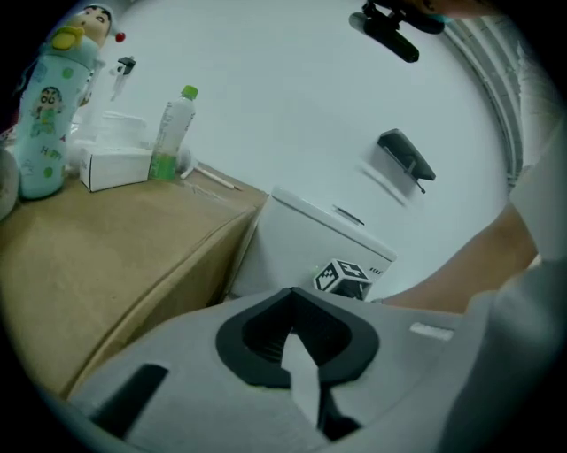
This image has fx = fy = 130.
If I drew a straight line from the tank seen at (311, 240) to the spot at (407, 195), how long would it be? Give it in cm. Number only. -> 57.2
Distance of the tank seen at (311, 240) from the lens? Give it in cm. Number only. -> 27.4
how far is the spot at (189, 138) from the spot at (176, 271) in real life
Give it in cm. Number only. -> 60.5
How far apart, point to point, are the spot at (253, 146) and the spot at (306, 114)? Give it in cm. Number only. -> 22.7
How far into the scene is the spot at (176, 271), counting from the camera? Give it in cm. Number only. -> 7.9
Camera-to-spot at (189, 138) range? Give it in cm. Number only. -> 42.0
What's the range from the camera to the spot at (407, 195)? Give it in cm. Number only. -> 49.2
